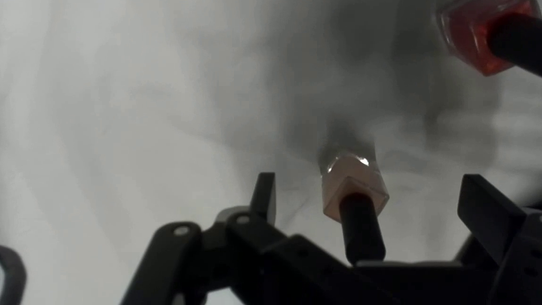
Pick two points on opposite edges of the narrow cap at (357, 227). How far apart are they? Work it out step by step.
True span ~ 1.7 cm
Edge pixels: (342, 230), (378, 225)
Span in pixels = sqrt((378 - 342)**2 + (230 - 225)**2) = 36 px
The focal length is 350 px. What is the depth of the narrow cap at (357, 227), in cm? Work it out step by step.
Depth = focal length * true span / span in pixels = 350 * 1.7 / 36 = 16.5 cm
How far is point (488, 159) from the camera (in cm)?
21.1
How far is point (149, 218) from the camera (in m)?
0.24
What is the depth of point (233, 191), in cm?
22.9
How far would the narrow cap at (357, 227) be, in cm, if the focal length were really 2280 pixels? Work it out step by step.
Depth = focal length * true span / span in pixels = 2280 * 1.7 / 36 = 107.7 cm
